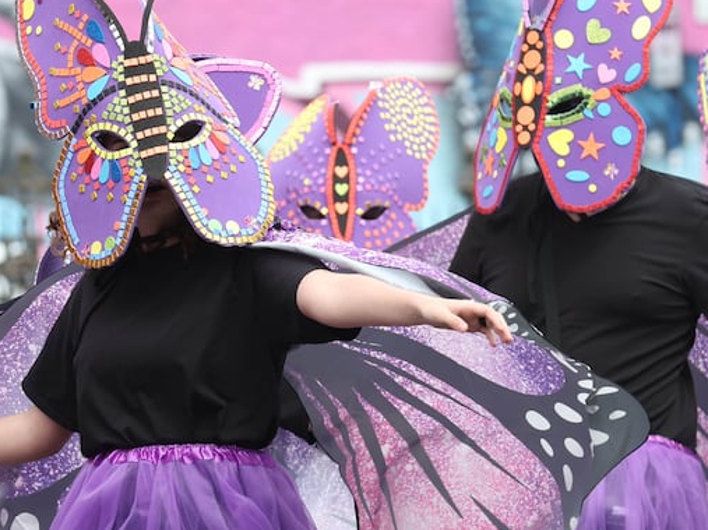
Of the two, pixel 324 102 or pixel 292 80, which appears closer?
pixel 324 102

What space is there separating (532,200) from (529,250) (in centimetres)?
25

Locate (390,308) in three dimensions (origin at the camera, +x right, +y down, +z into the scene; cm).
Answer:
(8, 9, 814)

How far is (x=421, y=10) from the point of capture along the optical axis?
42.8 meters

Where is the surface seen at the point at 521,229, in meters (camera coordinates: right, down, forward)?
(0.49, -0.10, 11.50)

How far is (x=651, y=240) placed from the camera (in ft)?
36.1

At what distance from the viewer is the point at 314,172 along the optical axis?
587 inches

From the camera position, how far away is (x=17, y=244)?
2432 cm

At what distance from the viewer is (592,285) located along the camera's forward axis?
11.0 m

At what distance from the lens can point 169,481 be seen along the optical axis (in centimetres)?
866

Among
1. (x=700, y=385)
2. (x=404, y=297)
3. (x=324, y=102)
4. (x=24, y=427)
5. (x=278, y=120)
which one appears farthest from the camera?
(x=278, y=120)

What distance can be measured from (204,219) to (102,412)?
1.81 feet

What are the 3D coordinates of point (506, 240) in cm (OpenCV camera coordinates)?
(45, -7, 1153)

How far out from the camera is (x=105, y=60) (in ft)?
29.8

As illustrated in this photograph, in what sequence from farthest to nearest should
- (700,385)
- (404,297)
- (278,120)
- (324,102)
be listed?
(278,120)
(324,102)
(700,385)
(404,297)

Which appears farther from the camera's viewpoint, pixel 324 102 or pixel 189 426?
pixel 324 102

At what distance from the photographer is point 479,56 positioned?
1650 inches

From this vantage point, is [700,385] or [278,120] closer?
[700,385]

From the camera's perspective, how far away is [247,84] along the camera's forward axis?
10.8m

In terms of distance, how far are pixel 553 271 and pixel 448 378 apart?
139 centimetres

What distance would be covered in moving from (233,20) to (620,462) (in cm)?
3322

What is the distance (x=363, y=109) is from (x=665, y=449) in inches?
186

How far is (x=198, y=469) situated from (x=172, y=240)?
0.65 metres
